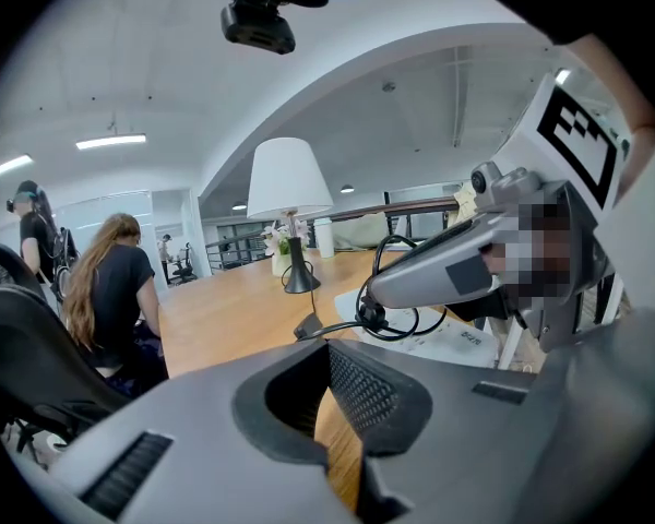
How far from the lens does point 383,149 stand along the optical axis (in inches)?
153.46

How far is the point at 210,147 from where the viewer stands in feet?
7.746

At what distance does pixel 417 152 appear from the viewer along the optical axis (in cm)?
400.9

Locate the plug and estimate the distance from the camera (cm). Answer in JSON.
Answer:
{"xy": [373, 305], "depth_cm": 12.2}

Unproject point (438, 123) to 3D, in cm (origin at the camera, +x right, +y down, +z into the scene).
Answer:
(251.0, -313.7, 262.4)

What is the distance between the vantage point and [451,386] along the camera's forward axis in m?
0.042

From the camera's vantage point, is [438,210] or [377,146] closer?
[438,210]

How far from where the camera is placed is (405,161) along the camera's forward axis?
4338 mm

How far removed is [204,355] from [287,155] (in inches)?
15.39

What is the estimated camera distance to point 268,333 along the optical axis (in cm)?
24.5

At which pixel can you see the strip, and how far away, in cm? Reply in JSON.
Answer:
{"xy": [454, 335], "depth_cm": 13.7}

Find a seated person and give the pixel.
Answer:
(115, 295)

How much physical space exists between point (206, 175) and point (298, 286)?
371.9 centimetres

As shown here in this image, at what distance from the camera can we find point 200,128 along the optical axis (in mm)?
2285

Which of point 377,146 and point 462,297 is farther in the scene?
point 377,146

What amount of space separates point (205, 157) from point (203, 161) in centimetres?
17.2

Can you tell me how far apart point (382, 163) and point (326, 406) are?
5.944m

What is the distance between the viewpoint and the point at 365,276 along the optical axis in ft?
1.456

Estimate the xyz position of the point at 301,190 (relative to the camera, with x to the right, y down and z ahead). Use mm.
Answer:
(-52, -143, 311)

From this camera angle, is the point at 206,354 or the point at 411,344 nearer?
the point at 411,344
